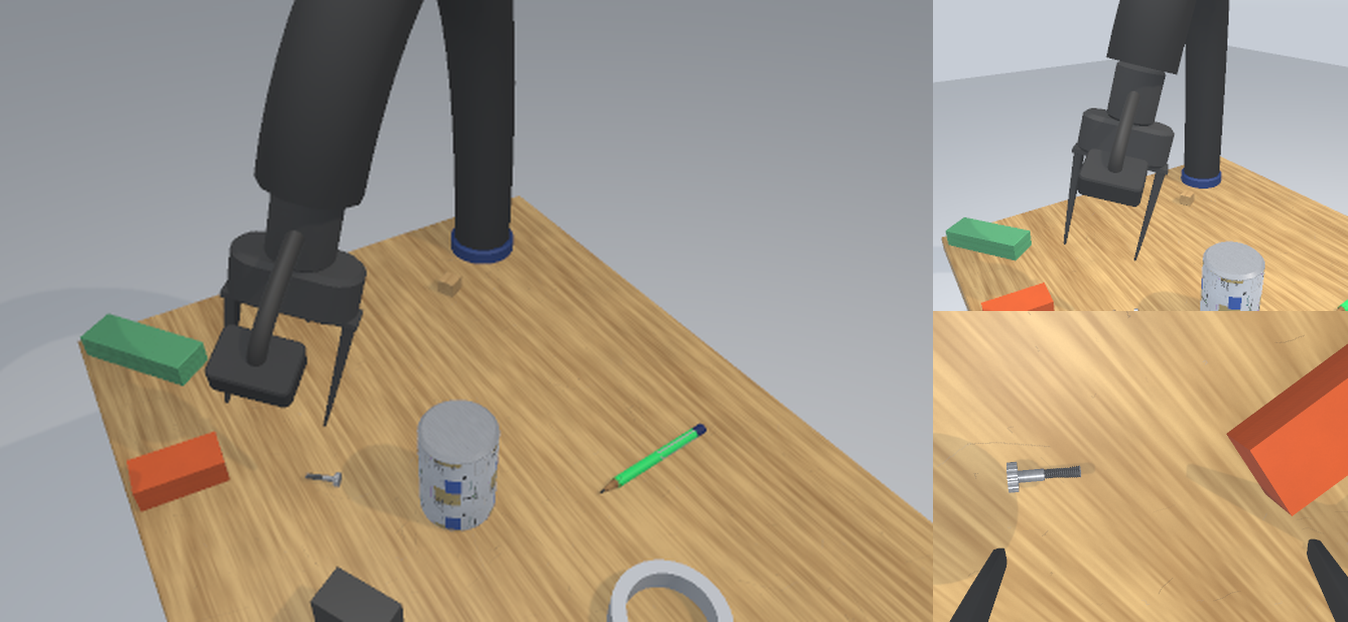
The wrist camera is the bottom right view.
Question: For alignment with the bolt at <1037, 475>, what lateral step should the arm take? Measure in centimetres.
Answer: 5.2cm to the left

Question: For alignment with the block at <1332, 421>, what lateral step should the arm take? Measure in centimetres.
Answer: 8.6cm to the right

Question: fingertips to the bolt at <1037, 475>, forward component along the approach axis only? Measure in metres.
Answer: 0.093m

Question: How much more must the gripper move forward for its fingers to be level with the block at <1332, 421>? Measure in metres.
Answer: 0.108m

